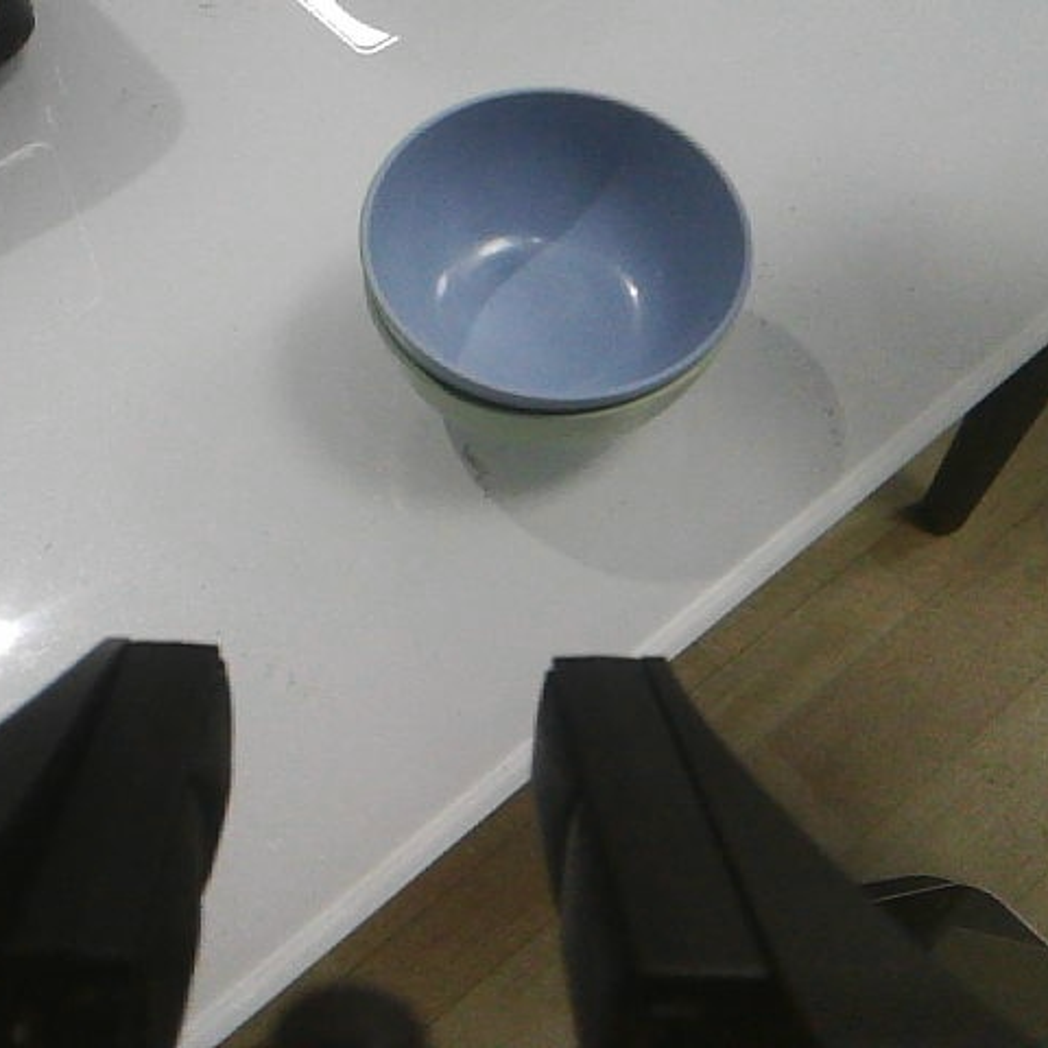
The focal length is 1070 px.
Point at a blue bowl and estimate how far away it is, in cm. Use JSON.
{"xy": [557, 245], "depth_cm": 43.0}
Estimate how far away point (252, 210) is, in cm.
47.9
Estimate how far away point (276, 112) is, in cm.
51.1
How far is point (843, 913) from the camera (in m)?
0.077
